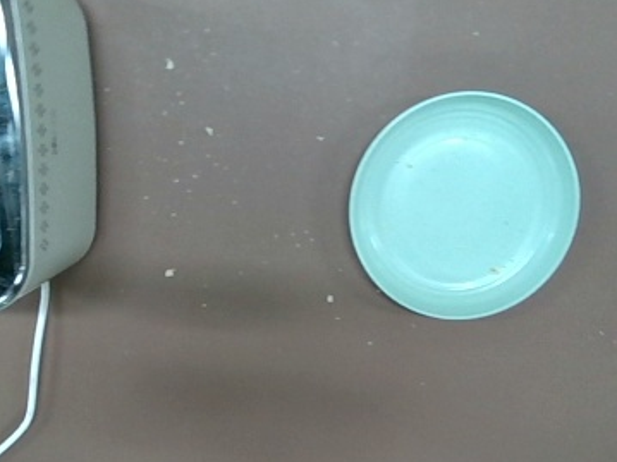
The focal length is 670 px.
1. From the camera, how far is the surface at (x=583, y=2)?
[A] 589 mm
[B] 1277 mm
[A]
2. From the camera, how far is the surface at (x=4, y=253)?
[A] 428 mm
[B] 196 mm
[A]
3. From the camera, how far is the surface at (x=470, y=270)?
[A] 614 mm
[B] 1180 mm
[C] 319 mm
[A]
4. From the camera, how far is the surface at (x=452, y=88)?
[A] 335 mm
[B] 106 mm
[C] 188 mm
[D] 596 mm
[D]
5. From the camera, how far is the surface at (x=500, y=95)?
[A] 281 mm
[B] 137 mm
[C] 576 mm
[C]
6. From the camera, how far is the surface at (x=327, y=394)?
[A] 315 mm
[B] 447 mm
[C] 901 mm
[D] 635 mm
[D]
